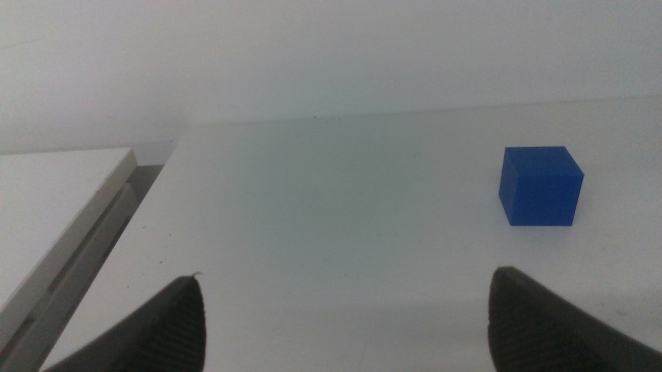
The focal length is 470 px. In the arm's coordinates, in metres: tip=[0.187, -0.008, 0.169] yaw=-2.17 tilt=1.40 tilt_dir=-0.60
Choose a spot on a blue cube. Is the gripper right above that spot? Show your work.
Blue cube: at (541, 172)
Spot straight below the gripper: below the image
Offset right in the image ≈ 0.165 m
Offset up in the image ≈ 0.245 m
Image right, in the arm's axes = (cos(yaw), sin(yaw)) = (cos(-2.17), sin(-2.17)) = (-0.564, -0.826)
Image up, in the arm's axes = (-sin(yaw), cos(yaw)) = (0.826, -0.564)
Move = offset right * image right + offset up * image up = 0.165 * (-0.564, -0.826) + 0.245 * (0.826, -0.564) = (0.109, -0.274) m
Goal = tip + move = (0.187, -0.008) + (0.109, -0.274) = (0.296, -0.282) m
Distance to move = sqrt(0.109^2 + (-0.274)^2) = 0.295 m
Lined up (within 0.02 m)? 0.295 >= 0.02, so no
